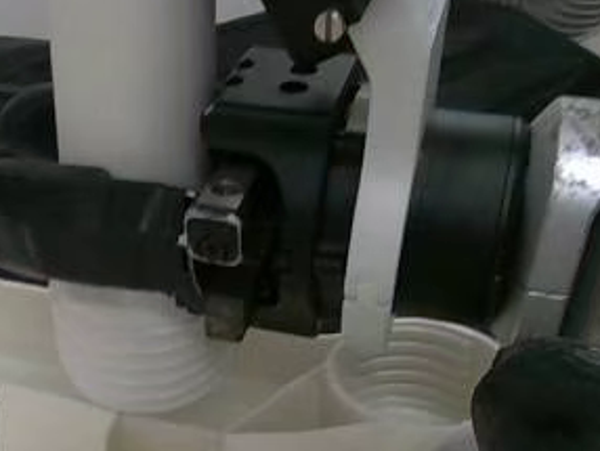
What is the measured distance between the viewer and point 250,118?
0.188 metres

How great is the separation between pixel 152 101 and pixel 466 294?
3.23 inches

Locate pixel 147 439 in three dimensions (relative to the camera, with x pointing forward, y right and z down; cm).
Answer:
(23.5, -4.3, 6.0)

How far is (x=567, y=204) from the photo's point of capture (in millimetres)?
182

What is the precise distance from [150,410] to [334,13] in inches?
4.79

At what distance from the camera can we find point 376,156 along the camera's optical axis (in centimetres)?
17.9

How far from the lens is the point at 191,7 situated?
0.190 m

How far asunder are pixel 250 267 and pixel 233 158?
0.024m

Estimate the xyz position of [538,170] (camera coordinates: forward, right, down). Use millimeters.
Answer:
(190, 48, -11)

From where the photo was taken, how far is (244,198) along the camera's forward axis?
185 millimetres

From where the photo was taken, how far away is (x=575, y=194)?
0.182m

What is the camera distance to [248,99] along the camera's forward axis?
19.0 centimetres

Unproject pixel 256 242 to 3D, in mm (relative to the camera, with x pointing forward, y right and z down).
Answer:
(191, -10, 4)

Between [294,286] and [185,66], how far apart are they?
5.6cm

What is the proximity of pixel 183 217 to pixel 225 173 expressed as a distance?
0.045ft

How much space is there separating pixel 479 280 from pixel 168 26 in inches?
3.42

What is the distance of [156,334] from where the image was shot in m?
0.221

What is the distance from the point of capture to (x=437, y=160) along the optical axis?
0.628 ft
